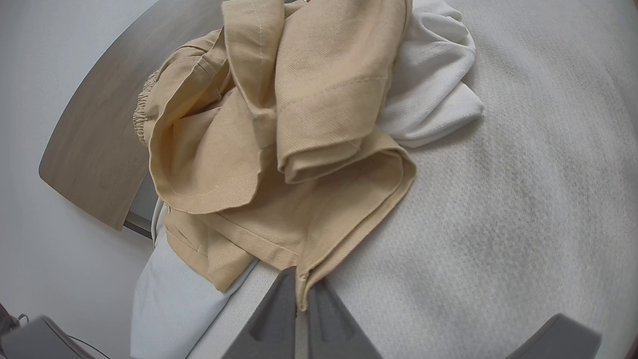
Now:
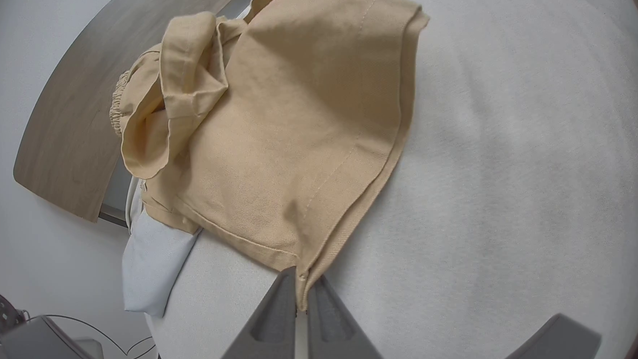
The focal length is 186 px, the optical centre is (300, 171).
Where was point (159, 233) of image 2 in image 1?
[180, 274]
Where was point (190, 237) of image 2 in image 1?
[223, 296]
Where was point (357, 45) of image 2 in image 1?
moved
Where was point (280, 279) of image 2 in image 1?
on the gripper
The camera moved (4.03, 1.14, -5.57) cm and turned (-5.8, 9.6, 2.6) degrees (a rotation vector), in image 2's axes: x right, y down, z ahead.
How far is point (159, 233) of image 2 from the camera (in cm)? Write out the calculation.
Same point in image 1: (180, 274)
Lens distortion: too large to triangulate
Estimated depth ≈ 18.1 cm
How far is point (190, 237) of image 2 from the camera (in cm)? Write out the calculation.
Same point in image 1: (223, 296)
Lens distortion: too large to triangulate
Estimated depth ≈ 15.6 cm
